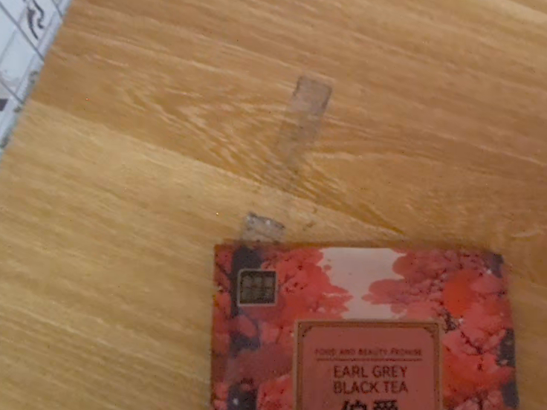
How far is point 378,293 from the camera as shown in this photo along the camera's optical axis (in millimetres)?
129

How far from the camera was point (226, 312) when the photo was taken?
0.128 metres

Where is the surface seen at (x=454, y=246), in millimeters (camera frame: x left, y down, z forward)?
(-51, 11, 134)

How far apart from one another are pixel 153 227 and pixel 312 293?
1.74 inches

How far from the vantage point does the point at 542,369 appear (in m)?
0.123

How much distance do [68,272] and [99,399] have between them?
0.099ft

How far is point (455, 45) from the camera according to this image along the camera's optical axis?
152 millimetres

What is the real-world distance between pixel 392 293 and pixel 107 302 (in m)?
0.072

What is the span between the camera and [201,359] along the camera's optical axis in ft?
0.420

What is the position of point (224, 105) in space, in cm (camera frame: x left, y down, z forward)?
(1.2, -2.5, 14.6)

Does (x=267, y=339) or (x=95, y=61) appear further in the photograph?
(x=95, y=61)

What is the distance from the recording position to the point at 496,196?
0.138m

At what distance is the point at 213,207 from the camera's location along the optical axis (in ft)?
0.451

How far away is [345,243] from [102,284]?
0.205 feet

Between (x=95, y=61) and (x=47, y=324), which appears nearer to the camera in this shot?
(x=47, y=324)

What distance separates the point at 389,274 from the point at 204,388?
55mm

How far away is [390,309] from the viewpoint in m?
0.127

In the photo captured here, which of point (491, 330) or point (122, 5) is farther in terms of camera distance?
point (122, 5)

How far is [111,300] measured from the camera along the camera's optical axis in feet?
0.430

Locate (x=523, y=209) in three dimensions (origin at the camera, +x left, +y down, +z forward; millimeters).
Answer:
(-73, 1, 137)

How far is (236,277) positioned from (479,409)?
0.070m
